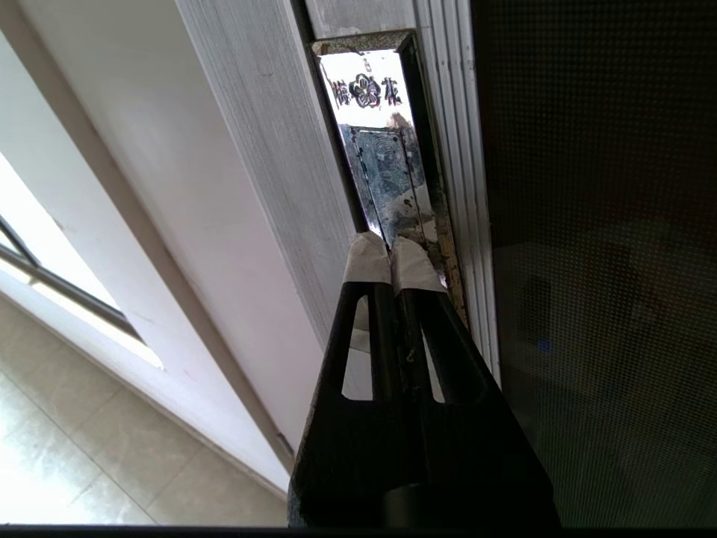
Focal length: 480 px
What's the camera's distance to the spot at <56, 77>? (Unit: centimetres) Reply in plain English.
That's 65.9 cm.
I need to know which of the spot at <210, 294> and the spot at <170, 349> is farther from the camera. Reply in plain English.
The farther one is the spot at <170, 349>.
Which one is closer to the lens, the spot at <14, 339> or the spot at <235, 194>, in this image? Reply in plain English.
That's the spot at <235, 194>.
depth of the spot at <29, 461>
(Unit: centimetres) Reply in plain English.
Maybe 195.0 cm.
